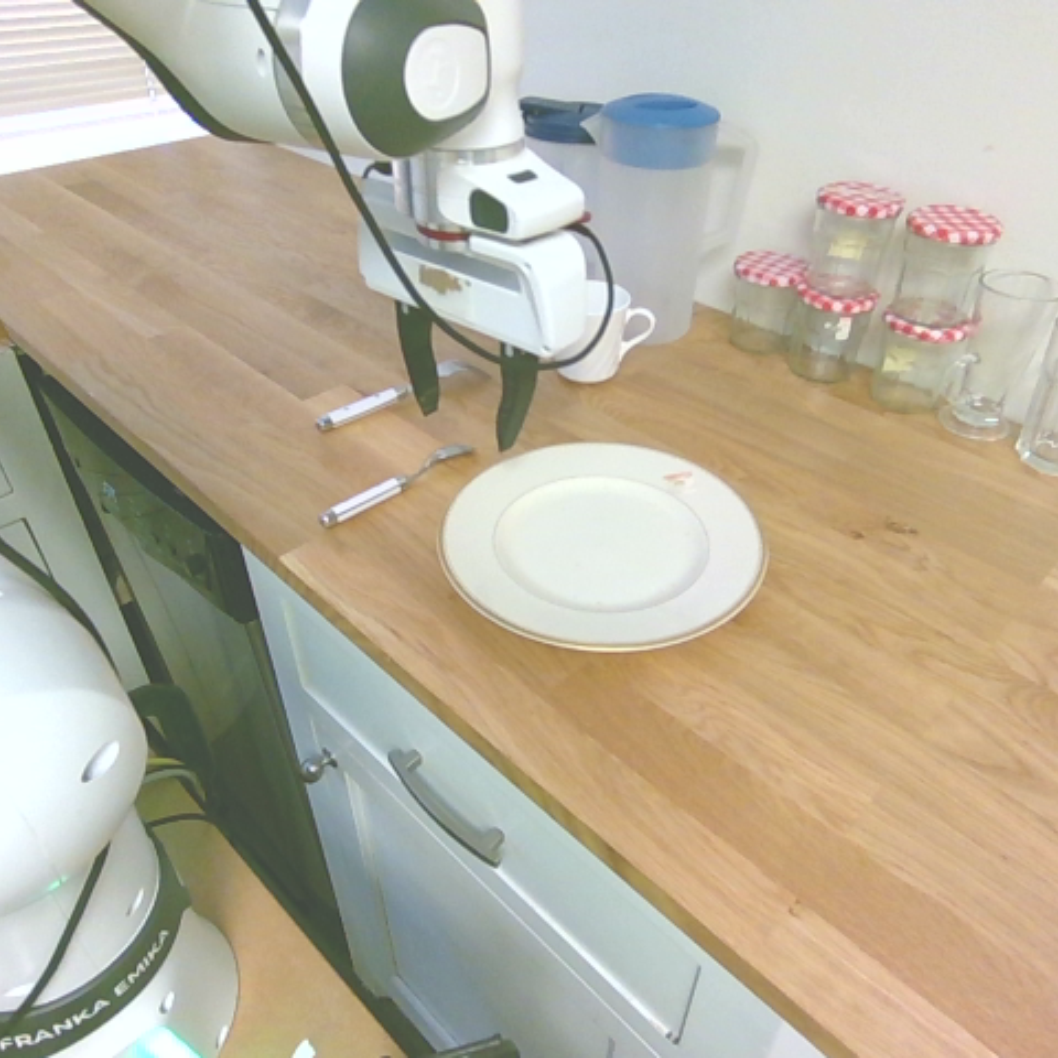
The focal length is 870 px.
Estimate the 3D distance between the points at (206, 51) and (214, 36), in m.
0.010
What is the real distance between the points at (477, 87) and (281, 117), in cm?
10.8
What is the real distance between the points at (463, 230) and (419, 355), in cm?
13.1
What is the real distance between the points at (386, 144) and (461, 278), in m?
0.147
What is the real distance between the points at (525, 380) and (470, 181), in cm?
14.7
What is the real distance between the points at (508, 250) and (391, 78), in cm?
13.6
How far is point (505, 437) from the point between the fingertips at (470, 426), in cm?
5.2
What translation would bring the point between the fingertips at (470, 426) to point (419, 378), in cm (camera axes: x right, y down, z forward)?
-4.0, -3.8, -0.3
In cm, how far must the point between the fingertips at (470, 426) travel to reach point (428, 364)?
5.9
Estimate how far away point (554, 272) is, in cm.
54.8
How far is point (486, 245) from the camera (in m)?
0.556
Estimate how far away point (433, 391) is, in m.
0.705
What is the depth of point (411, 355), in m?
0.687
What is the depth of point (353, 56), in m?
0.423
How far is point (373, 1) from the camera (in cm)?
41.9
